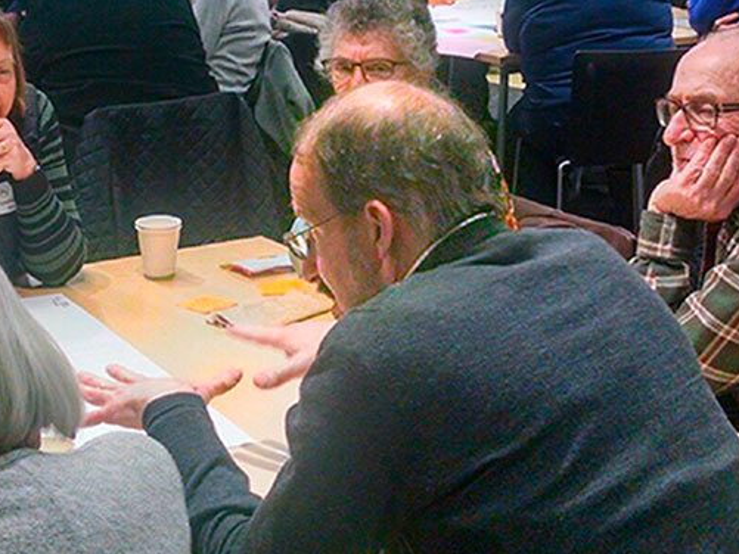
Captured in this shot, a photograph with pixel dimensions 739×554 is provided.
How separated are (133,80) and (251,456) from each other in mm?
2210

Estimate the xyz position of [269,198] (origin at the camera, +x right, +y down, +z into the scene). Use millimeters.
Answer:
(-239, -188, 3591)

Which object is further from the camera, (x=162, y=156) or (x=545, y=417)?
(x=162, y=156)

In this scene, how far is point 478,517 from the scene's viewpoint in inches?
60.6

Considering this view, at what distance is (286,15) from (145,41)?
1.61 meters

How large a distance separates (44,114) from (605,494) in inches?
69.5

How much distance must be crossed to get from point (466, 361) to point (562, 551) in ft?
0.67

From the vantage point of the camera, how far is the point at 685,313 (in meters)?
2.24

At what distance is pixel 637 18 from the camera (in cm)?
502

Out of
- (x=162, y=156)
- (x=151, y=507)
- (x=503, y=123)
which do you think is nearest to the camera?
(x=151, y=507)

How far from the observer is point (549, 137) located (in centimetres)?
518

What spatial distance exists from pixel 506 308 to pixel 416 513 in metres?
0.23

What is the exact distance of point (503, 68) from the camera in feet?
18.1

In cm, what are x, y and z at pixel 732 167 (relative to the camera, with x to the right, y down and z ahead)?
(55, -17, 238)

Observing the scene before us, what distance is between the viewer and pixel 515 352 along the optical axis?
1.54m

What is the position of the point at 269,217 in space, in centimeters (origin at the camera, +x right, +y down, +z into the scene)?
(-24, -14, 359)

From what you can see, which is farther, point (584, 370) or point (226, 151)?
point (226, 151)

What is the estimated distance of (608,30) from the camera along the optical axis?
5.02 metres

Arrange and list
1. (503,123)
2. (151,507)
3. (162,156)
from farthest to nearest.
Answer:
(503,123), (162,156), (151,507)

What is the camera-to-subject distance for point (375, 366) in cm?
153

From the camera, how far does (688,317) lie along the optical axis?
2.23m

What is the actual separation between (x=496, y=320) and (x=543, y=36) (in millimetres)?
3633
